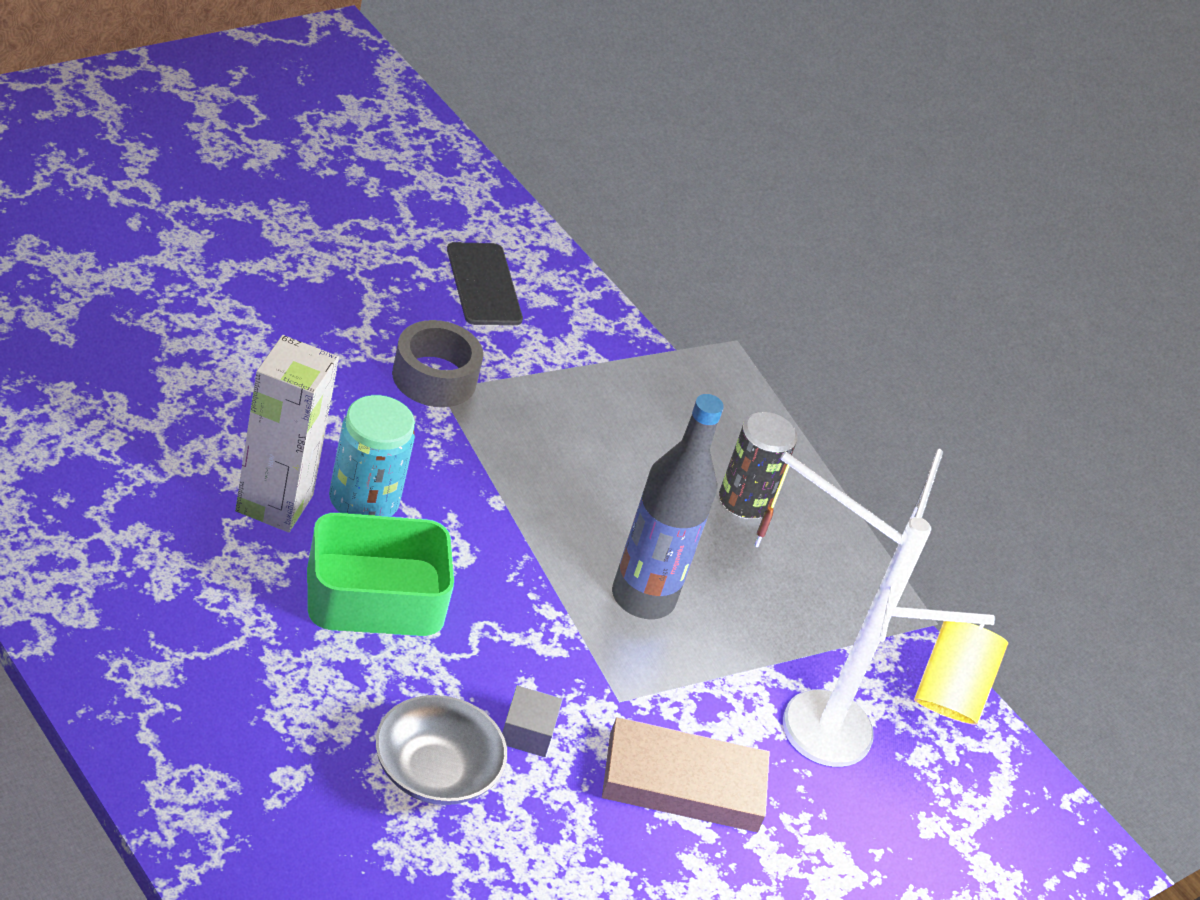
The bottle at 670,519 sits two hundred forty-two centimetres from the camera.
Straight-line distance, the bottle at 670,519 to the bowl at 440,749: thirty-five centimetres.
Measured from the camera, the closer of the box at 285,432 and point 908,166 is the box at 285,432.
